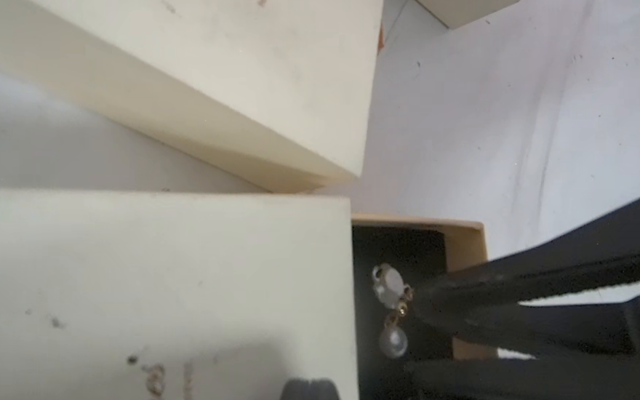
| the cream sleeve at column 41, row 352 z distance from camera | 70 mm |
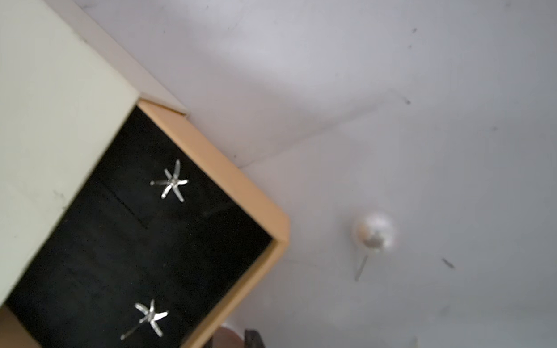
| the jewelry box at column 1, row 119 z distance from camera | 71 mm |
